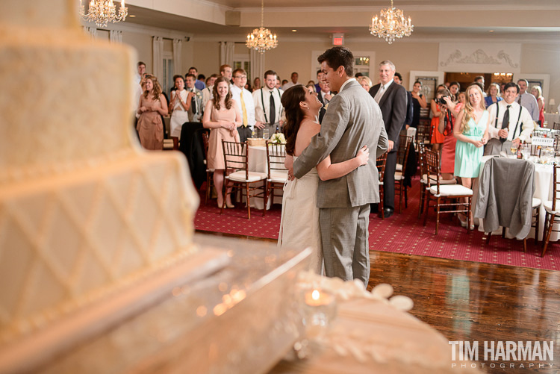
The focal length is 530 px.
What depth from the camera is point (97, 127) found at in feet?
3.43

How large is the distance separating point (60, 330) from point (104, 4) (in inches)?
309

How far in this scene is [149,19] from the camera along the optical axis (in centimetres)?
1382

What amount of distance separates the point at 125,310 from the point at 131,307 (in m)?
0.02

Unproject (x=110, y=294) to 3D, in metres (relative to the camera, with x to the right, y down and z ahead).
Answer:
(-0.32, 0.21, 1.01)

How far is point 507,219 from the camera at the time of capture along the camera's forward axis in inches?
225

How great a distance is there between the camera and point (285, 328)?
1.33 metres

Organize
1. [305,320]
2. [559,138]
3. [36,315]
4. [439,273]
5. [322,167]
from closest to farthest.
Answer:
[36,315]
[305,320]
[322,167]
[439,273]
[559,138]

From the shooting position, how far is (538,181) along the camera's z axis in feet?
18.5

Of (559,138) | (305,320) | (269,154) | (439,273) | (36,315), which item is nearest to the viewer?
(36,315)

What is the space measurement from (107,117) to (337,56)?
236cm

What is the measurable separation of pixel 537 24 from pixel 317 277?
13.8 metres

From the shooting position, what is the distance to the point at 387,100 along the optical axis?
21.8 feet

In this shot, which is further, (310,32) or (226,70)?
(310,32)

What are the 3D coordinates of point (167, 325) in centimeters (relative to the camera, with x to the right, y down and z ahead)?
(-22, 27, 102)

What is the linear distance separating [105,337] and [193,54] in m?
18.3

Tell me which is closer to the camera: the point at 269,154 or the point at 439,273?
the point at 439,273

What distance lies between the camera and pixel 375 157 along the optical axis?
11.1 ft

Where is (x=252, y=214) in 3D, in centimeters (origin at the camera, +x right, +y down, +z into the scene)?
(-36, 36, 691)

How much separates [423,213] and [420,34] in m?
10.2

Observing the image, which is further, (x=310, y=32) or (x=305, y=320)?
(x=310, y=32)

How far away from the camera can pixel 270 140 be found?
7.12 metres

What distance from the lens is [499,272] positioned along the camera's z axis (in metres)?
4.76
